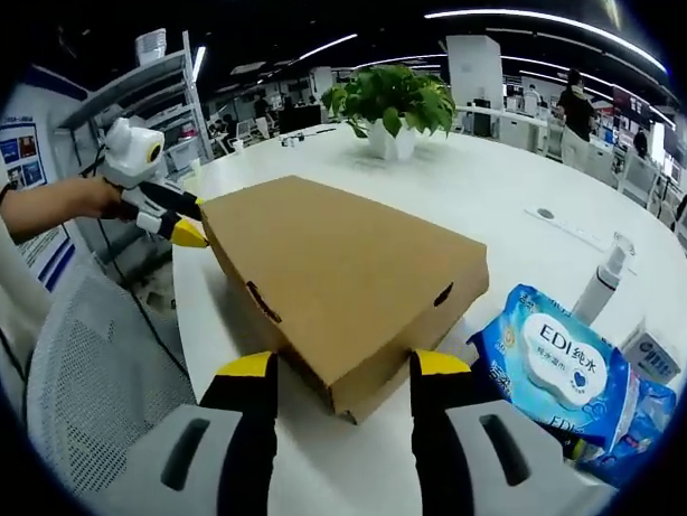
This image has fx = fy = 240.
> Give the depth of the point at 170,171 relative to the camera. Report lengths in cm. Reply in plain English.
It's 166cm away.
> Taking the point at 488,331 as the reference, how far behind it is the point at 156,281 in depth in cm? Reply in plain English.
By about 135cm.
> I want to know how far the point at 488,331 is from the point at 532,298. Report lengths in cm. Reply in plain English.
~8cm
> In three-dimensional space, how far apart are the point at 292,90 and the point at 336,131 in cm? Reply in plain English.
Straight line: 559cm.
> What's the distance from my viewpoint to the point at 392,184 in cm? Reply in plain English.
Around 49cm.
> Of the point at 532,298 and the point at 292,90, which one is farther from the camera? Reply in plain English.
I'd go with the point at 292,90.
> What is the depth value of the point at 336,131 in cm? Reply in plain English.
Somewhere near 120cm.
> Checking: how far is the point at 392,184 from the point at 156,281 in cm? Reply in plain English.
Close to 197cm.
